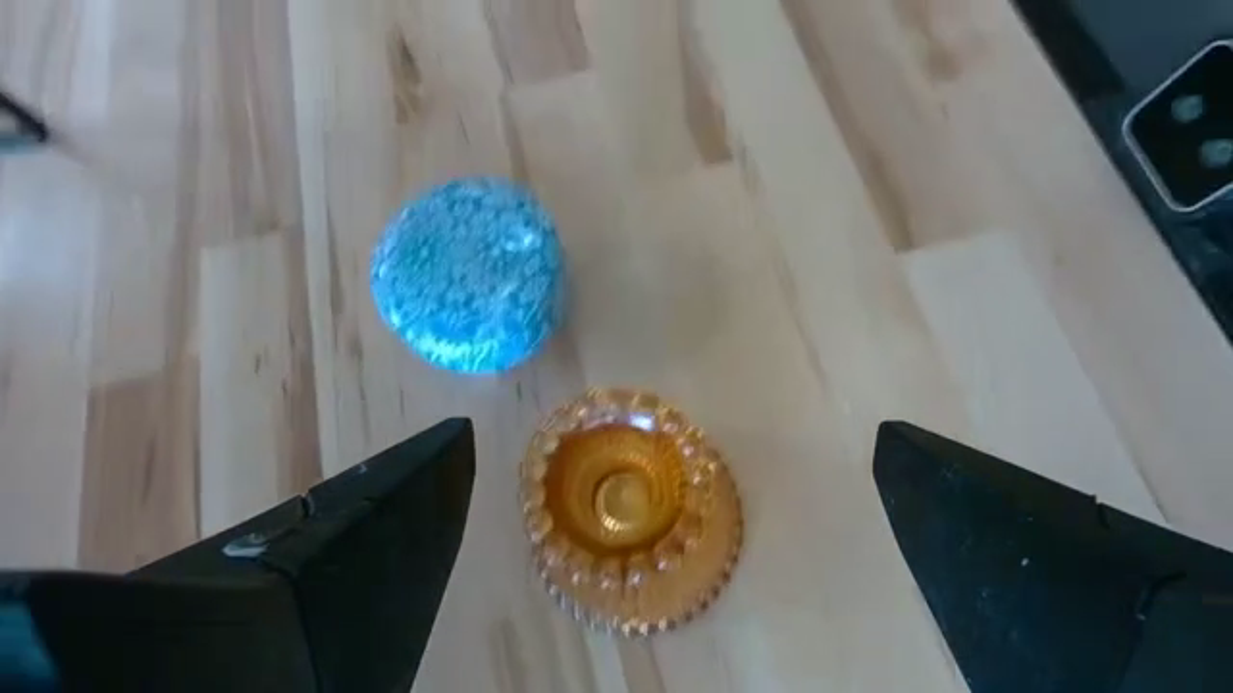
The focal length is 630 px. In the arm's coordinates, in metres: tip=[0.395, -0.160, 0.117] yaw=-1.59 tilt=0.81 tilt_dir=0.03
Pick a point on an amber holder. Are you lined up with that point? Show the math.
Amber holder: at (630, 501)
Going straight down, the gripper lands at: (671, 543)
Gap right in the image ≈ -0.012 m
Gap up in the image ≈ 0.013 m
Image right, in the arm's axes = (cos(yaw), sin(yaw)) = (cos(-1.59), sin(-1.59)) = (-0.019, -1.000)
Image up, in the arm's axes = (-sin(yaw), cos(yaw)) = (1.000, -0.019)
Move = gap right · image right + gap up · image up = -0.012 · (-0.019, -1.000) + 0.013 · (1.000, -0.019) = (0.013, 0.012) m
New position = tip + move = (0.395, -0.160) + (0.013, 0.012) = (0.408, -0.148) m
Distance to move = √(0.013² + 0.012²) = 0.018 m
Lined up (within 0.02 m)? 0.018 < 0.02, so yes
